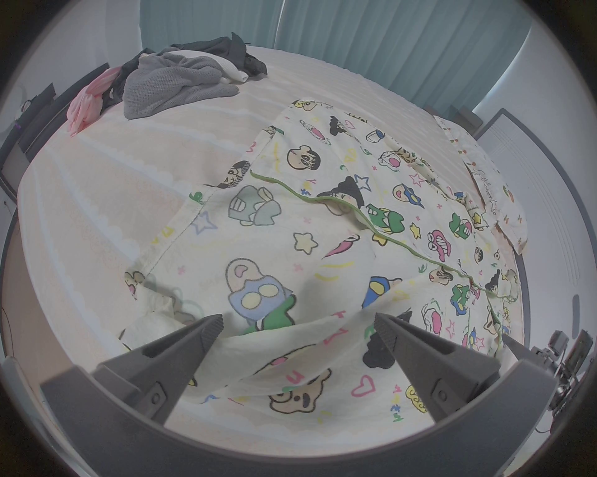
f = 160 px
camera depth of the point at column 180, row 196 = 131mm.
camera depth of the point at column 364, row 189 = 179mm.
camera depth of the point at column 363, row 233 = 149mm.
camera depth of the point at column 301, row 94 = 280mm.
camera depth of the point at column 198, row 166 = 148mm.
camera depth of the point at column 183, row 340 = 53mm.
